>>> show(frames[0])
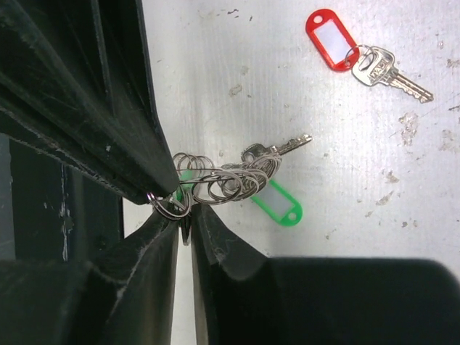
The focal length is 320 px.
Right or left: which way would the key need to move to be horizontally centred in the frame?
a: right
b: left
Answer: b
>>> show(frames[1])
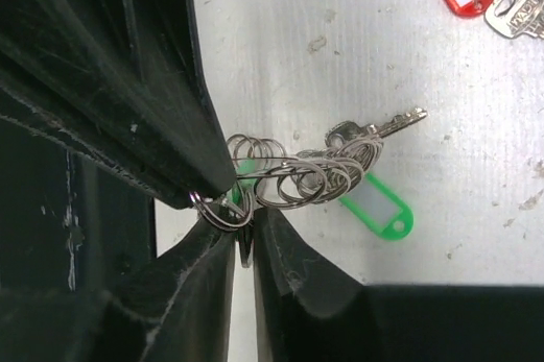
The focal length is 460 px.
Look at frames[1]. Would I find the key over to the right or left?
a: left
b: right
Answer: b
